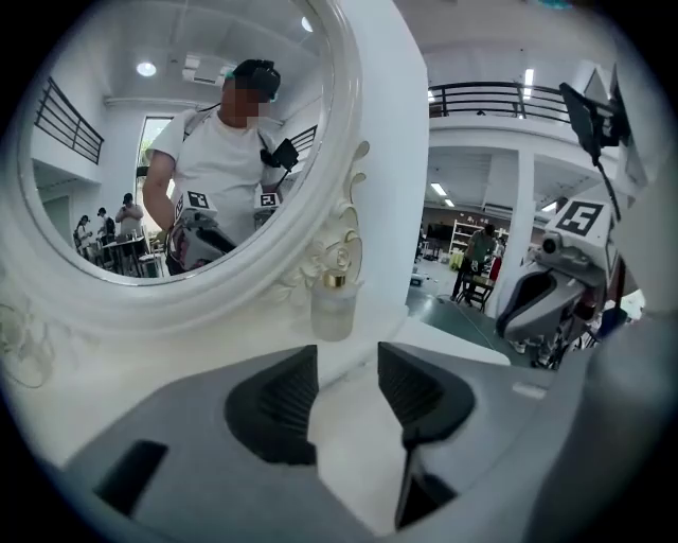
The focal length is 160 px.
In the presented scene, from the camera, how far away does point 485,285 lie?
2349 mm

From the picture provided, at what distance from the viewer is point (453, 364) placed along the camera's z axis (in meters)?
0.055

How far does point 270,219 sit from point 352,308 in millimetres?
172

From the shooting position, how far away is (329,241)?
0.925 ft

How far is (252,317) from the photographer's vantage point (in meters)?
0.191

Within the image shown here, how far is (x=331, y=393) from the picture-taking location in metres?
0.229

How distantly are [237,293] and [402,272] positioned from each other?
2.213ft

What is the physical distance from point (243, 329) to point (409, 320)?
44.3 cm

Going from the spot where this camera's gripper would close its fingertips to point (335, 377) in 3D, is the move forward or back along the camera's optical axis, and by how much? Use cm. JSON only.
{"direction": "forward", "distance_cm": 7.1}

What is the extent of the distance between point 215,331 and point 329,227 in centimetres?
22.9

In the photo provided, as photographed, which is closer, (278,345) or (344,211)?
(278,345)

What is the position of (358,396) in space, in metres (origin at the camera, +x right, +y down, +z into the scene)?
(0.028, 0.210, 0.229)

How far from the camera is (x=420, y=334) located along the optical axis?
39.9 centimetres

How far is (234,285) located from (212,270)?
0.032 meters

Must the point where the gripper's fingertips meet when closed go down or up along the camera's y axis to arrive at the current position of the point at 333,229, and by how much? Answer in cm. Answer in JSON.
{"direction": "up", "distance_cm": 12.8}

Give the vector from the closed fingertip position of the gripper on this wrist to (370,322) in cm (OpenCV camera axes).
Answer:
(4.5, 4.4, 18.0)

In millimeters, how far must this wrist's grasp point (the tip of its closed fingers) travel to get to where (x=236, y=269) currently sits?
153

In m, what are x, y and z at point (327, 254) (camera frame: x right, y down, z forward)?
(-0.024, -0.030, 0.273)

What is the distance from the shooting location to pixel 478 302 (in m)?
2.538

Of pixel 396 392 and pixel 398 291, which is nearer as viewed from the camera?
pixel 396 392

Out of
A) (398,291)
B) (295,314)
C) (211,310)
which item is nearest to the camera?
(211,310)

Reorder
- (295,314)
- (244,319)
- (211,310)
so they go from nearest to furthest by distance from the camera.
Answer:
(211,310)
(244,319)
(295,314)

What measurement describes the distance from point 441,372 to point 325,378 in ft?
0.534

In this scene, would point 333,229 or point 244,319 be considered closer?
point 244,319

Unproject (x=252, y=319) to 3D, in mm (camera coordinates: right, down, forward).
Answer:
(-118, 64, 191)

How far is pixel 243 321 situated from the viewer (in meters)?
0.181

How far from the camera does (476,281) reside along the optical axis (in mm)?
2520
